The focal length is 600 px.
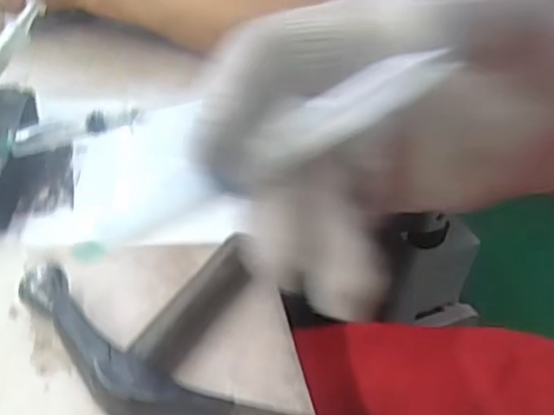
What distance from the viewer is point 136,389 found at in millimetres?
278

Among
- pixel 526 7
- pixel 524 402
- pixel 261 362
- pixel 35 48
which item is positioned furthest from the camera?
pixel 526 7

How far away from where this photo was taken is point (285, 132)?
7.89 inches

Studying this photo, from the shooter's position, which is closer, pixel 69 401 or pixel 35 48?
pixel 69 401

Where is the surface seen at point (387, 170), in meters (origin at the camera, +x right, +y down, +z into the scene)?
(0.042, -0.014, 0.235)

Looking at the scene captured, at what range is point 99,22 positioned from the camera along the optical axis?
591mm

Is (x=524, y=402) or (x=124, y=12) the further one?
(x=124, y=12)

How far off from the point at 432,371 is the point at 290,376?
190mm

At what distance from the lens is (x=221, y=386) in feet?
1.03

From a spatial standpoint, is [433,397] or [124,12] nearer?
[433,397]

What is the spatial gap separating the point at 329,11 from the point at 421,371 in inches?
12.92

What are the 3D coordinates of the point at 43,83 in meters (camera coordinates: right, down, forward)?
(-0.207, -0.110, 0.518)

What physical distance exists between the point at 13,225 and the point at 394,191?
25.8 cm

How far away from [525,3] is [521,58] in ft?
4.34

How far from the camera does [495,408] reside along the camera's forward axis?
1.422 ft

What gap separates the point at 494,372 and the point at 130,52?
0.42 meters

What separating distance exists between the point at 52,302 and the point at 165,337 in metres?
0.07

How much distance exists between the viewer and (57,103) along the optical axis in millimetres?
514

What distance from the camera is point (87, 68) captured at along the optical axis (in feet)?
1.80

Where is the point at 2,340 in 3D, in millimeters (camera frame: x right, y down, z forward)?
(-151, 73, 316)

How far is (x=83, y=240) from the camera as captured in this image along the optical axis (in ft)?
1.24

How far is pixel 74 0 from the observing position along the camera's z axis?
1.870 ft

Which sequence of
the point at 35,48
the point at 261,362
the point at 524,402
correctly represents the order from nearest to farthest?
1. the point at 261,362
2. the point at 524,402
3. the point at 35,48
